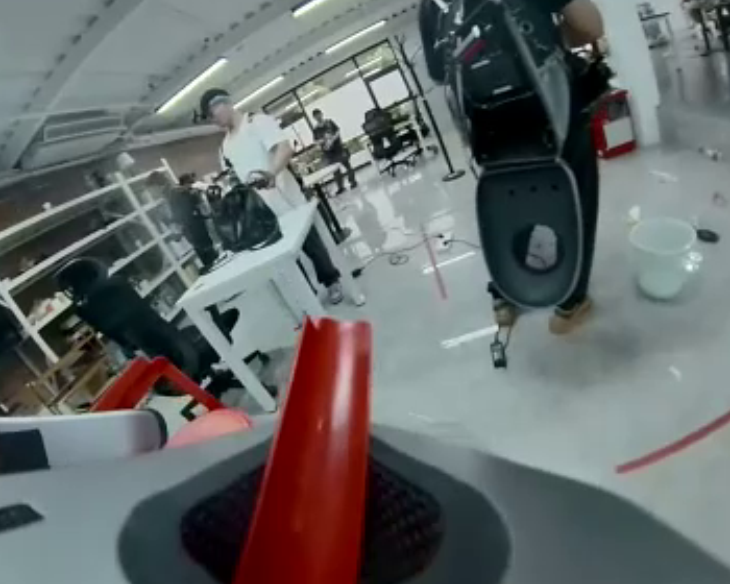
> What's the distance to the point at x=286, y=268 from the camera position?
1114 mm
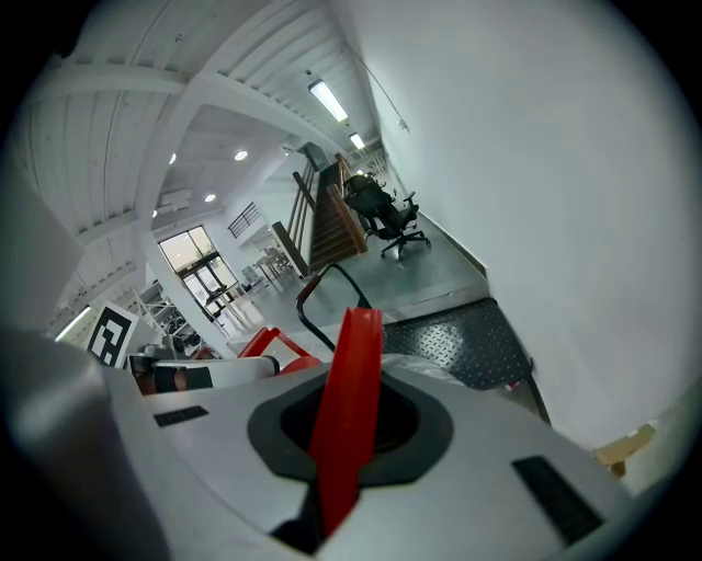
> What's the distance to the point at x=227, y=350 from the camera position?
2343 mm
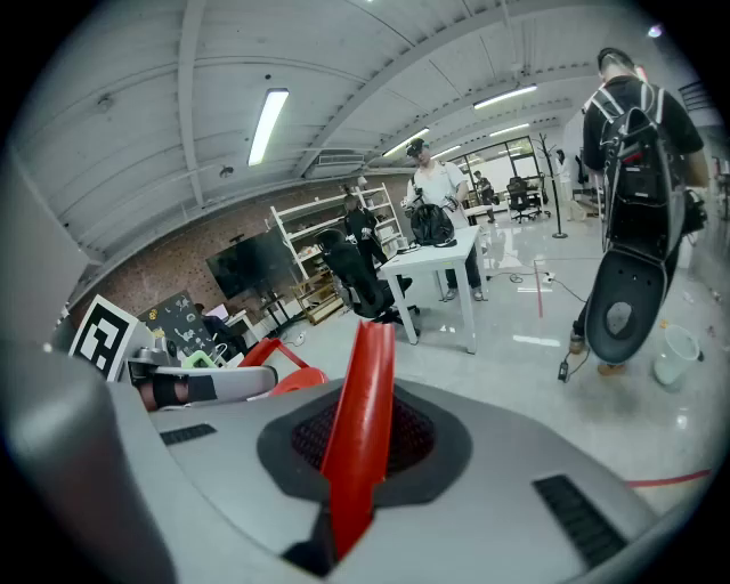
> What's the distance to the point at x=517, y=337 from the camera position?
993 mm
